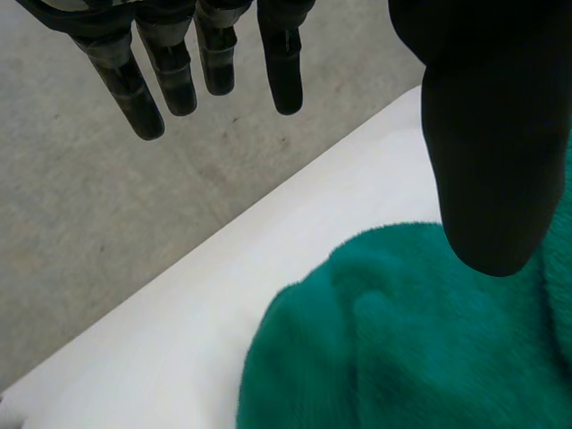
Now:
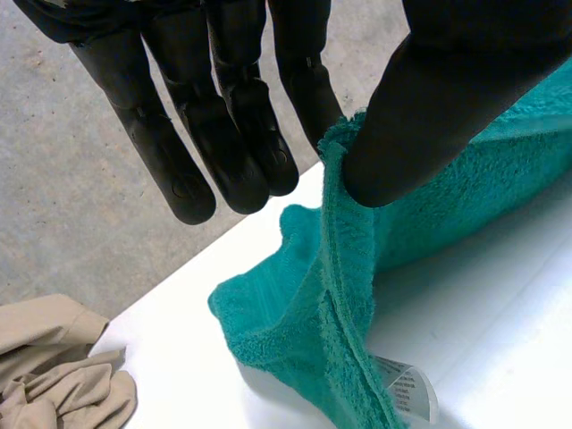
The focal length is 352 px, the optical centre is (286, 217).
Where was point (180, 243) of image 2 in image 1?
[103, 291]
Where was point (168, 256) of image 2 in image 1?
[88, 305]
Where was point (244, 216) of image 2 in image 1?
[175, 261]
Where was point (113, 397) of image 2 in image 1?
out of view
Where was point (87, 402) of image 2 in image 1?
out of view
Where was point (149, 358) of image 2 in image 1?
out of view
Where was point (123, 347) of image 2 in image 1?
[20, 424]
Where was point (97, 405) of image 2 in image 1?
out of view
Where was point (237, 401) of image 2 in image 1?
out of view
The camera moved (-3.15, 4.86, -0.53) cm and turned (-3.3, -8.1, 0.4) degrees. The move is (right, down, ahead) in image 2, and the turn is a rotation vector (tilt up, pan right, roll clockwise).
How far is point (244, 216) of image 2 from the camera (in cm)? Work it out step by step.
Same point in image 1: (175, 261)
Lens distortion: small
Without the rotation = (175, 261) rotated by (3.3, 8.1, -0.4) degrees = (228, 240)
Disparity in y = 240 - 216 = 24 px
Pixels from centre = 240 - 217 = 23 px
Depth = (focal length * move down - pixels from centre * move ahead) / disparity = (352 * 4.86 - 23 * (-0.53)) / 24 = (1710.72 - (-12.19)) / 24 = 1722.91 / 24 = 71.8 cm
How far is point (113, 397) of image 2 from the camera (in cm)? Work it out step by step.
Same point in image 1: out of view, so can't triangulate
Depth by eye ≈ 34.6 cm
